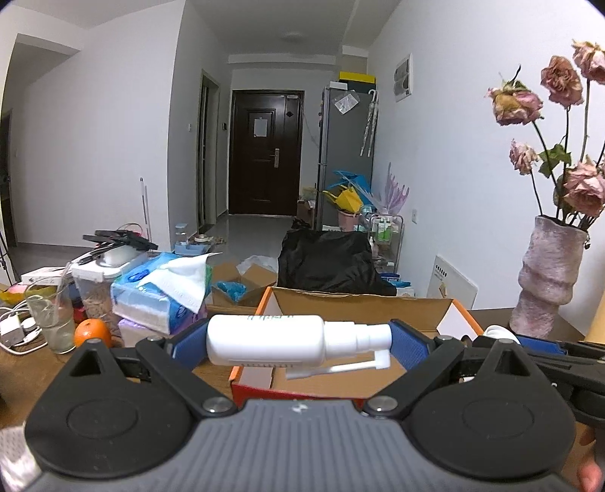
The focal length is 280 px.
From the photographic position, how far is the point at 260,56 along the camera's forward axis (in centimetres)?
359.7

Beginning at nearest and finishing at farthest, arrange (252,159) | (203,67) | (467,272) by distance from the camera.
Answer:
(467,272), (203,67), (252,159)

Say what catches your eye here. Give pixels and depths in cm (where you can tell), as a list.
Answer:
- wooden table (23, 379)
- open cardboard box (363, 303): 45.9 cm
- spray bottle (265, 341): 12.6 cm

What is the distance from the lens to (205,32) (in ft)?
8.15

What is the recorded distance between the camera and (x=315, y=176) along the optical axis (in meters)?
4.51

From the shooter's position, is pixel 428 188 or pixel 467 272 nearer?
pixel 467 272

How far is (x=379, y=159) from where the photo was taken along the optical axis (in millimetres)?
2535

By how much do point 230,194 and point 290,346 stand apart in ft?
15.36

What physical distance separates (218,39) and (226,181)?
7.597 ft

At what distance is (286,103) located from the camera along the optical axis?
4.09 m

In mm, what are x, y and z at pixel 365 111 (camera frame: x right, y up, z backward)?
(662, 1452, -2608)

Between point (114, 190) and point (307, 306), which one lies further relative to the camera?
point (114, 190)

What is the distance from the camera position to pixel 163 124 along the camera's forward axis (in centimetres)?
216.7

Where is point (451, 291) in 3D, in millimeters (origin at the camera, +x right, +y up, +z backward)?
(716, -184, -1212)

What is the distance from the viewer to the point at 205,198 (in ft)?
12.09

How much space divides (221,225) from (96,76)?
8.762 feet

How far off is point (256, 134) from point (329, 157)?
2.02 metres

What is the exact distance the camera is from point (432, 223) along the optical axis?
148.5cm
